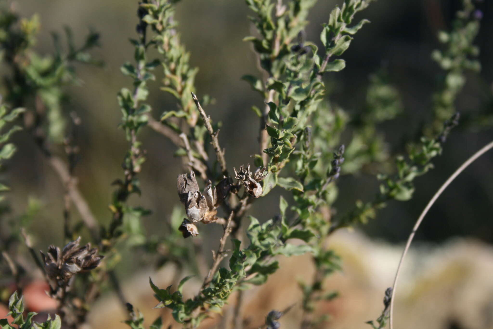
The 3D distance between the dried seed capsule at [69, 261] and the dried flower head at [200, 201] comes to 1.9 in.
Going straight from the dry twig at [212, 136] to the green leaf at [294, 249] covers 1.9 in.
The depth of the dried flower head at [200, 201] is 6.2 in.
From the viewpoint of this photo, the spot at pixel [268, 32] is 7.4 in away.
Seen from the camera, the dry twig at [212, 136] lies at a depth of 6.5 in.
